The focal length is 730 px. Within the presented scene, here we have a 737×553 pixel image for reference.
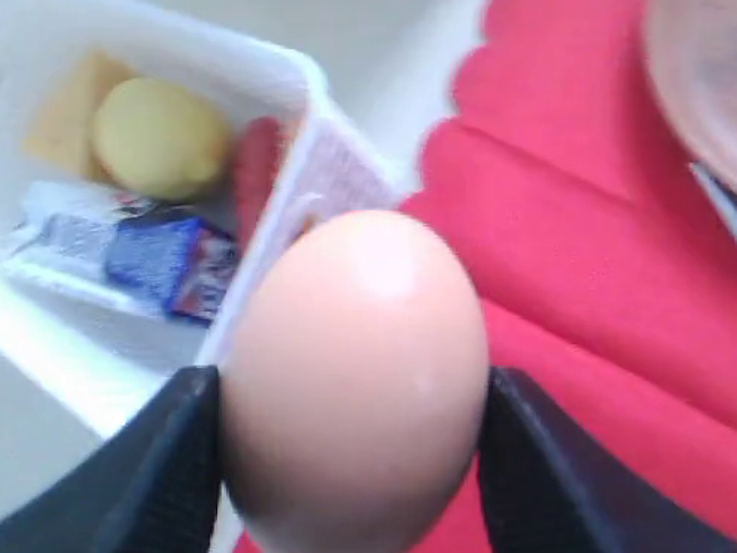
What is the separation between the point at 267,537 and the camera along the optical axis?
0.11 m

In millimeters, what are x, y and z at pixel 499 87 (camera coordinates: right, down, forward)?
(54, -78, 300)

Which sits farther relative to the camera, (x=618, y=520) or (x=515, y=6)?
(x=515, y=6)

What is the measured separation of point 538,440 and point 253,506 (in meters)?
0.04

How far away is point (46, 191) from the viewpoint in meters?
0.34

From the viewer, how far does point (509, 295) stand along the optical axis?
11.19 inches

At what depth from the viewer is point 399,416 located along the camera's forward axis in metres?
0.10

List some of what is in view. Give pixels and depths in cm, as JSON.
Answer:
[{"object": "tan egg", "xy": [355, 386], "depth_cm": 10.1}]

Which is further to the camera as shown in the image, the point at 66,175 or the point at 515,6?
the point at 66,175

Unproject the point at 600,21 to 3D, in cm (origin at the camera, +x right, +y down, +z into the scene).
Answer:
(9.2, -10.1, 28.8)

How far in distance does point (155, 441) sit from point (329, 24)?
29.2 centimetres

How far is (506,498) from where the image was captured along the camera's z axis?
0.347 ft

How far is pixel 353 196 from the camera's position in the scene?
0.924ft

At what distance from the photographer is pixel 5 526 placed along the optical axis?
73 millimetres

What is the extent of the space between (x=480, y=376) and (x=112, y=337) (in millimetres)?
265

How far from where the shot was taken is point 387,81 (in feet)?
1.08

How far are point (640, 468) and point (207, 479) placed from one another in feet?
0.63

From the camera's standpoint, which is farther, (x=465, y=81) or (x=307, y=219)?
(x=465, y=81)
